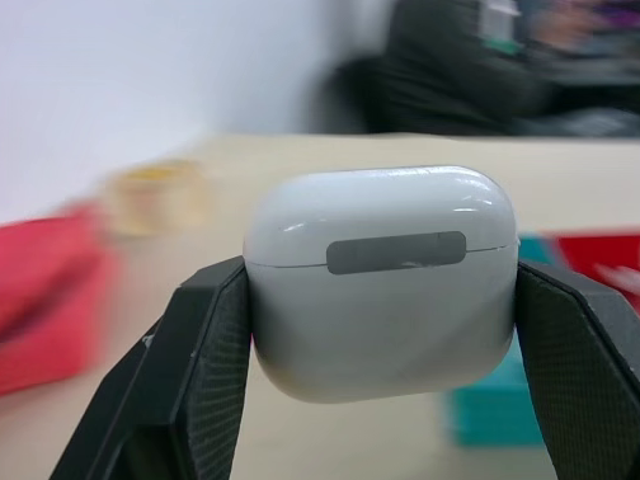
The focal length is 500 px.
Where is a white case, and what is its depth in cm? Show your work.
Location: (380, 280)
Opposite edges: (252, 296), (517, 268)
Span in pixels = sqrt((517 - 252)^2 + (296 - 268)^2) = 266 px
True span: about 4.9 cm
Depth = focal length * true span / span in pixels = 500 * 4.9 / 266 = 9.2 cm
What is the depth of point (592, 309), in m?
0.073
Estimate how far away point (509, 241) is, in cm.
9.1
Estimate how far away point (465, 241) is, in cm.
8.9
